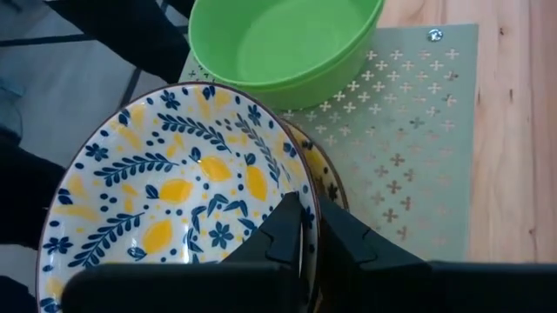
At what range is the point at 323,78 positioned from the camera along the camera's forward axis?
153 mm

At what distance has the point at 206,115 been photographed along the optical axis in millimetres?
129

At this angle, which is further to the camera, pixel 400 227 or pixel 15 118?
pixel 15 118

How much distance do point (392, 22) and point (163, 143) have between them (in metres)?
0.329

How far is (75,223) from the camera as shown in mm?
133

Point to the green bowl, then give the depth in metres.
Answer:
[283,39], 0.201 metres

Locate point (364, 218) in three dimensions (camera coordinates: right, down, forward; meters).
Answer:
(0.047, 0.033, 0.157)

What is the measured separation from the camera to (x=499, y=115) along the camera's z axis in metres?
0.273

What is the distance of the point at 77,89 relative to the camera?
177.2cm

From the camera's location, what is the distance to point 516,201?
0.805ft

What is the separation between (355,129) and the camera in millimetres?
175

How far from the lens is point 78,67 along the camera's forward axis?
1847 mm

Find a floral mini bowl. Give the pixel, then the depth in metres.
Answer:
(170, 209), 0.150 metres

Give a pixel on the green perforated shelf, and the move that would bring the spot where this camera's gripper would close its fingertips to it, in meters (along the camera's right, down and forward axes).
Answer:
[409,130], offset (0.065, -0.036, 0.054)

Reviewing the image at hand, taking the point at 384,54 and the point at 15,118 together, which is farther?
the point at 15,118

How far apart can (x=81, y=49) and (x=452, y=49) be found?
2.381 m

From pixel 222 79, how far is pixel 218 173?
5.1 centimetres

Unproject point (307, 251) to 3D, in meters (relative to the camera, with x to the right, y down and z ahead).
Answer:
(0.008, 0.029, 0.087)

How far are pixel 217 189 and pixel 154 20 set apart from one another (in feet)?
2.606

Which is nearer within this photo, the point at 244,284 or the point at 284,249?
the point at 244,284
